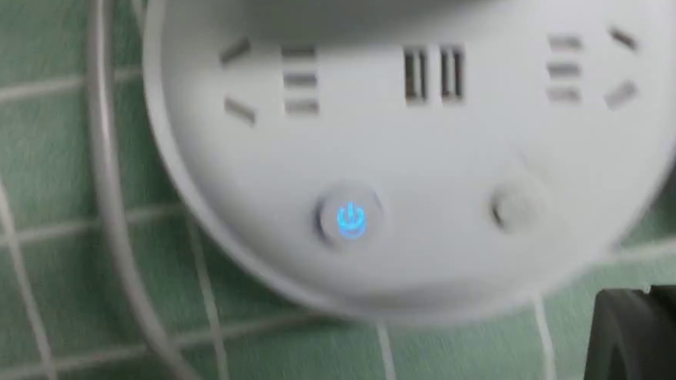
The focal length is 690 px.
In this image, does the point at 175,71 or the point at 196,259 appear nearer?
the point at 175,71

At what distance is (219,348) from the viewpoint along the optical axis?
0.21 metres

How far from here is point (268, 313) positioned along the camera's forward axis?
212 millimetres

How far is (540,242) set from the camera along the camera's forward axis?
0.18 metres

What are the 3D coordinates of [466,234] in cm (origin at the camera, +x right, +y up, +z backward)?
(3.3, -1.1, -17.7)

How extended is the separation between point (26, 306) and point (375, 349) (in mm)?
104

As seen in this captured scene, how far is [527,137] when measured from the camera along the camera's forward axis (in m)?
0.17

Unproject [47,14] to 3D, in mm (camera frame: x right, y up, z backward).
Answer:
(-78, 47, -191)

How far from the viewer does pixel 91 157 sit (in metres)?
0.20

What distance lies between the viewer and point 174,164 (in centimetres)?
17.3

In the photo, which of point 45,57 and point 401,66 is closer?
point 401,66

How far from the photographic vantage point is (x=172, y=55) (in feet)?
0.54

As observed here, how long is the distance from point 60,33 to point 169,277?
0.245ft

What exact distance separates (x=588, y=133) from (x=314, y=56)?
2.85 inches

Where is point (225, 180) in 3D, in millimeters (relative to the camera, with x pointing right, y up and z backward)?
(-27, 2, -171)

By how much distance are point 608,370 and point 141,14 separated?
0.15 m

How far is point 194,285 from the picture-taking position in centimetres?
20.9

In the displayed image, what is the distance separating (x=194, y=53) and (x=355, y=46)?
1.49 inches

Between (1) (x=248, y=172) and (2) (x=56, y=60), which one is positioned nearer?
(1) (x=248, y=172)

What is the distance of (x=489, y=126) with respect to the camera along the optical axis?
0.17 meters

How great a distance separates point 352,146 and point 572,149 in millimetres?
57
